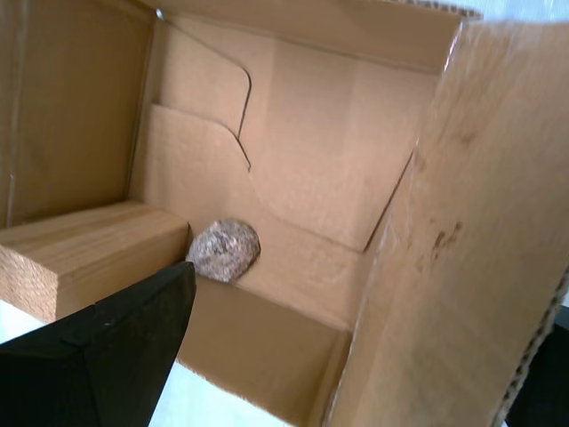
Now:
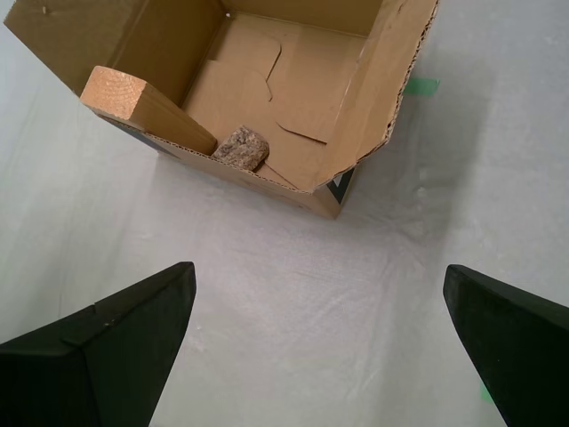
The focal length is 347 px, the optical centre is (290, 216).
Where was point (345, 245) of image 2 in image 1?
hidden
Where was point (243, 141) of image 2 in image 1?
[223, 251]
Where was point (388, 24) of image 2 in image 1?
[437, 255]
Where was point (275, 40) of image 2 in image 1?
[238, 65]
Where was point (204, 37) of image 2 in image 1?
[134, 70]
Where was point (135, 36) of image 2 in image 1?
[23, 143]
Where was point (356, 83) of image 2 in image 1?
[378, 322]
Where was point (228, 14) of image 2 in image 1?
[158, 13]
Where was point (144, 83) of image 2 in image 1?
[55, 274]
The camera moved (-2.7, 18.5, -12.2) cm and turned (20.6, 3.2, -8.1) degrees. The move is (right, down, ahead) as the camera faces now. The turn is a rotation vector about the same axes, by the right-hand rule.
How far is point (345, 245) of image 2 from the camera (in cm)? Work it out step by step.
Same point in image 1: hidden, so can't triangulate
Depth by eye ≈ 33.3 cm
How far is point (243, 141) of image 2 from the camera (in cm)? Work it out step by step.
Same point in image 1: (223, 251)
Lens distortion: small
Without the rotation = (223, 251) rotated by (-20.6, -3.2, 8.1) degrees = (180, 376)
Parallax in y = 376 - 141 = 235 px
Pixels from centre = 376 - 216 = 160 px
Depth = (focal length · move down - pixels from centre · move ahead) / parallax = (347 · 18.5 - 160 · (-12.2)) / 235 = (6419.5 - (-1952)) / 235 = 8371.5 / 235 = 35.6 cm
